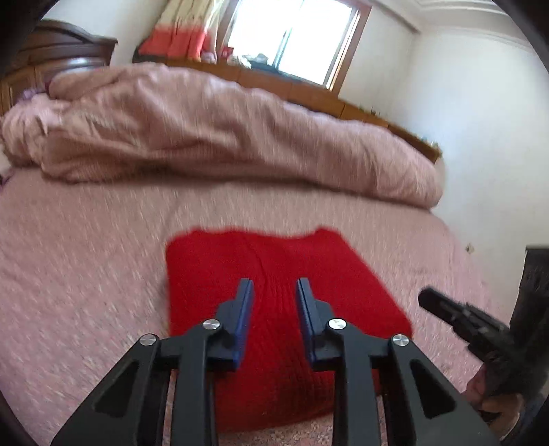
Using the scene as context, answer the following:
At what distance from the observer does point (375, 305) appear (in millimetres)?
164

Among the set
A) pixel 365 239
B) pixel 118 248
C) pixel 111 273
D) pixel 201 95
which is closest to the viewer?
pixel 111 273

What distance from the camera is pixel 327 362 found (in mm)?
65

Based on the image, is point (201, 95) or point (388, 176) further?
point (388, 176)

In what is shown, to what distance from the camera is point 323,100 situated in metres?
1.870

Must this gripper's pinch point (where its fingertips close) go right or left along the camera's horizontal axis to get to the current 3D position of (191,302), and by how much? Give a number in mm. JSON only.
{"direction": "left", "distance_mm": 64}

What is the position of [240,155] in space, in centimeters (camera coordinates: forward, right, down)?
(34.8, -6.0, -13.0)

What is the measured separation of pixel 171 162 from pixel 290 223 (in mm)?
234

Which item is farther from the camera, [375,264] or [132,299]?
[375,264]

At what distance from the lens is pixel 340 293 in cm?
17.5

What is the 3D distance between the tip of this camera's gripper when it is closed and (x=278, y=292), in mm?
37

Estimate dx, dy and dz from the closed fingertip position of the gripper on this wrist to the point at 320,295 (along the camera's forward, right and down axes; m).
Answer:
(0.041, 0.040, 0.021)

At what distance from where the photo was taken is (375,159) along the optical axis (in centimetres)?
48.1

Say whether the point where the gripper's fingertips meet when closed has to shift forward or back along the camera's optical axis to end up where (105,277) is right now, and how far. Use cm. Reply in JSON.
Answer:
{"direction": "forward", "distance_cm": 4.6}

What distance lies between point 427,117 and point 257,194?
232.0 centimetres

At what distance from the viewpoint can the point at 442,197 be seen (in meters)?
1.448

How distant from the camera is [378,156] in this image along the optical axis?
19.28 inches

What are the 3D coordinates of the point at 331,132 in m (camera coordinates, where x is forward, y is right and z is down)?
(0.402, 0.119, -0.207)

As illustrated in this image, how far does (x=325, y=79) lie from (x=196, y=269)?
9.043 feet

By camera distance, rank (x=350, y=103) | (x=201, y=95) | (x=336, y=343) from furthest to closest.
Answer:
(x=350, y=103), (x=201, y=95), (x=336, y=343)

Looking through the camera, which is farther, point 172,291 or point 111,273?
point 111,273

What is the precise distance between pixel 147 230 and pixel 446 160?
221.2 cm

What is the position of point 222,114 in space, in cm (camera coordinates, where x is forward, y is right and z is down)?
(31.3, -8.8, -19.7)

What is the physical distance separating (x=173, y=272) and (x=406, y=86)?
298.2 cm

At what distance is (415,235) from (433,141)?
1.827 meters

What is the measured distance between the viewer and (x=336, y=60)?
187.3cm

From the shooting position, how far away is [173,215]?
0.285m
